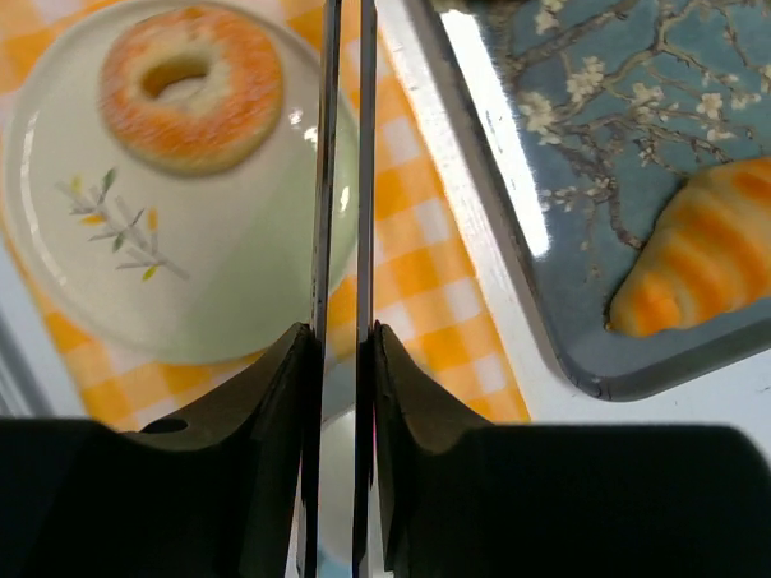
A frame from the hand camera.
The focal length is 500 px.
Hooking the croissant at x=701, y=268 and towing it leftward across the picture would take it which way, toward the centre or away from the centre?
toward the centre
Hit the plate at x=188, y=271 from its left side, as seen in the image: would it move toward the picture's middle?
yes
To tow the croissant closer to the centre of the photo, which side of it should the rope be tied to, right or left?
left
